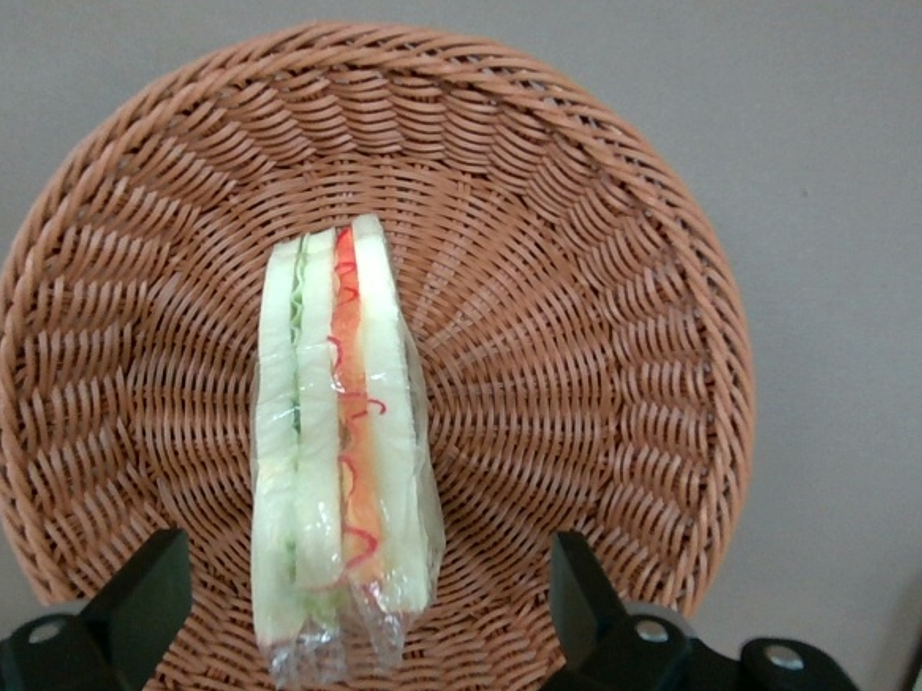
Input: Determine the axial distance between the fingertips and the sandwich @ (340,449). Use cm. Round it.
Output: 2 centimeters.
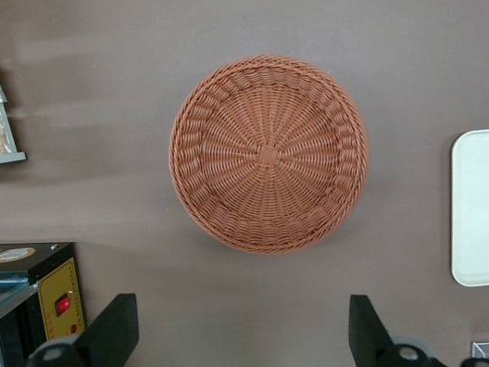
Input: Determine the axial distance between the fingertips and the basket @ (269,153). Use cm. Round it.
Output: 42 centimeters.
